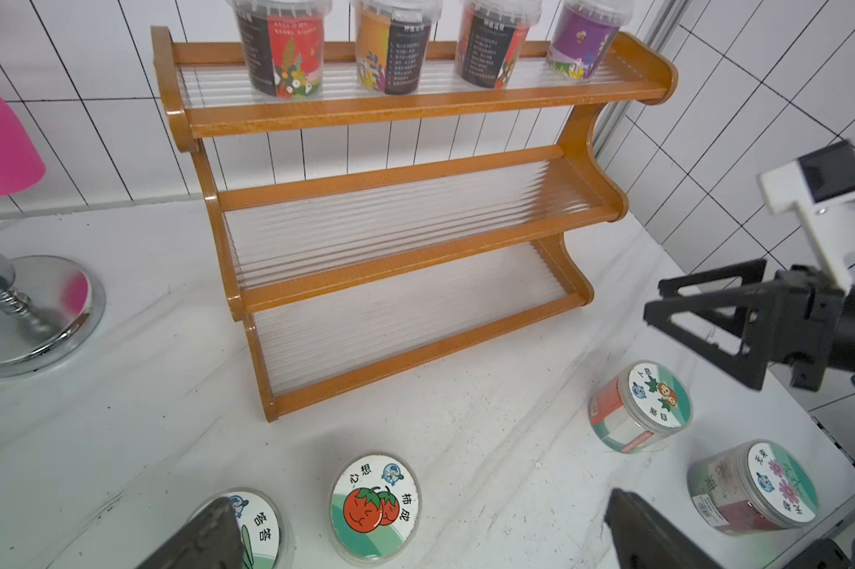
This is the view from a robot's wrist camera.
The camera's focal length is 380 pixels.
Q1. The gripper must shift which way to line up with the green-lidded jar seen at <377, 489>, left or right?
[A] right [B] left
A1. B

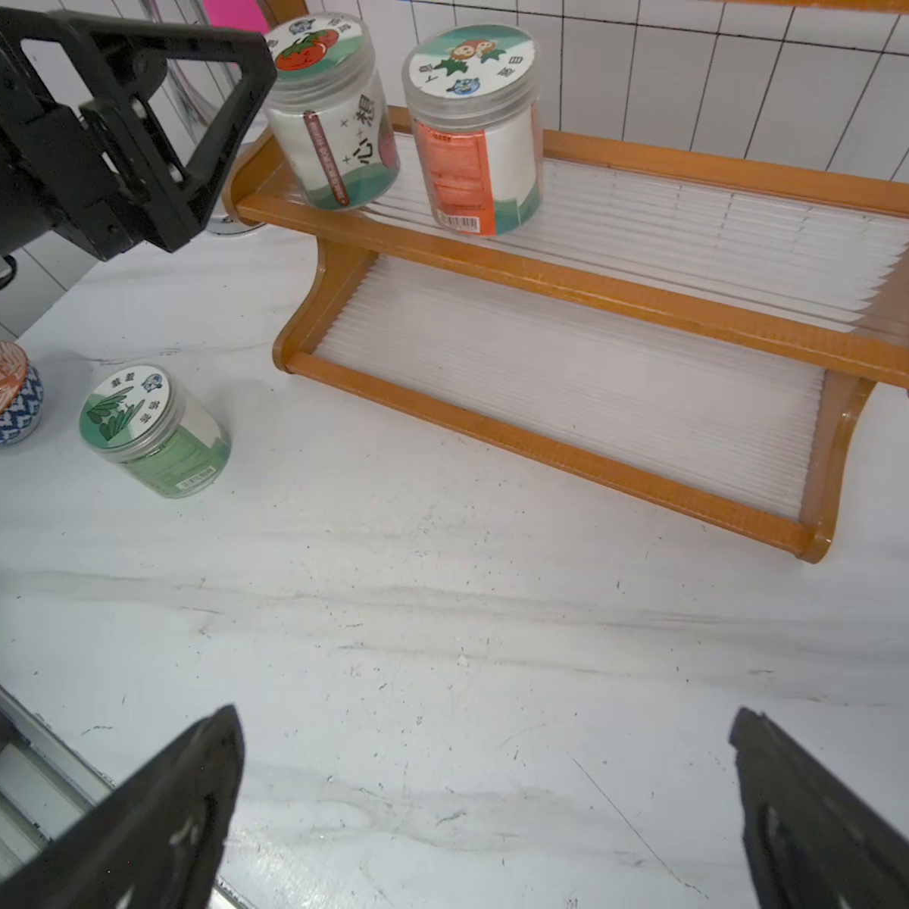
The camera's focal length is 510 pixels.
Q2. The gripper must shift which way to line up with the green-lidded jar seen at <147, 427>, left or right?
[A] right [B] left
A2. B

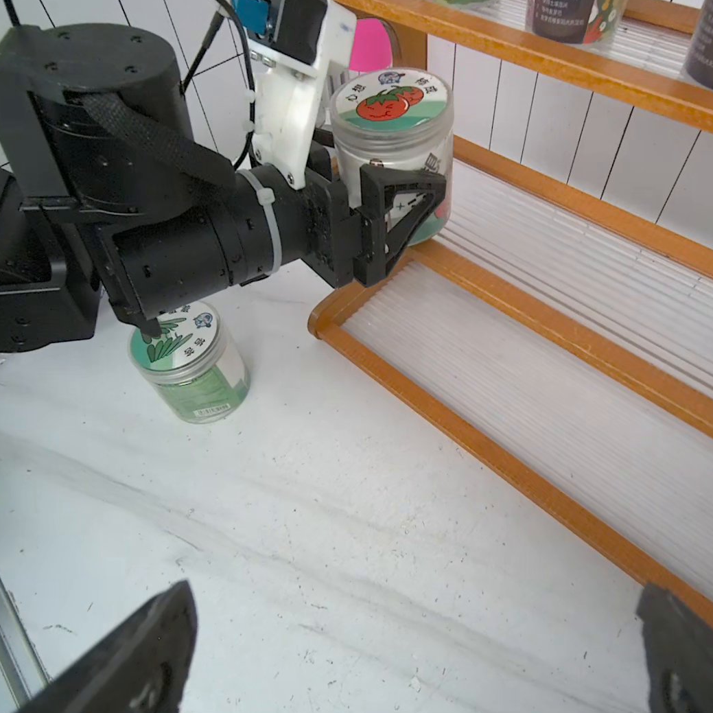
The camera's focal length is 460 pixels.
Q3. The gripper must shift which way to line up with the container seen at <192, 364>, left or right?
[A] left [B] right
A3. A

